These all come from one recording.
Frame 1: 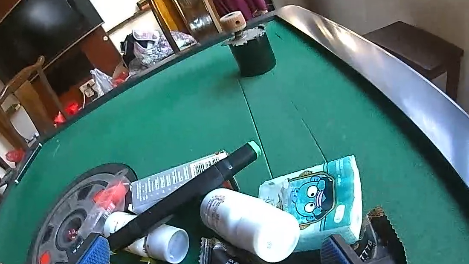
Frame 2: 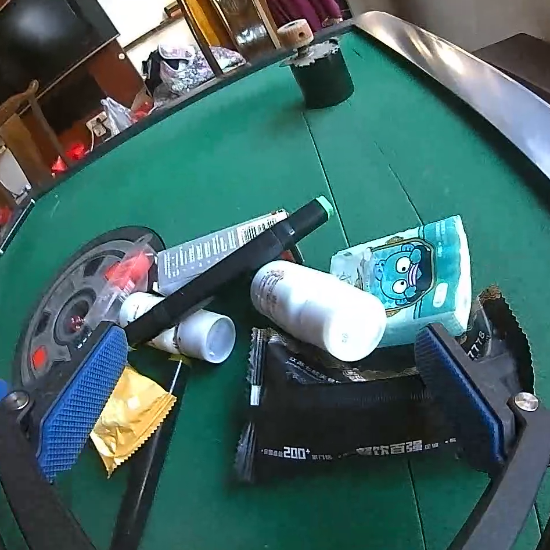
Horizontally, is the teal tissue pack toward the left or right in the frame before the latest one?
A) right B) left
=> A
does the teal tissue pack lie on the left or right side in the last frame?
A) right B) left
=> A
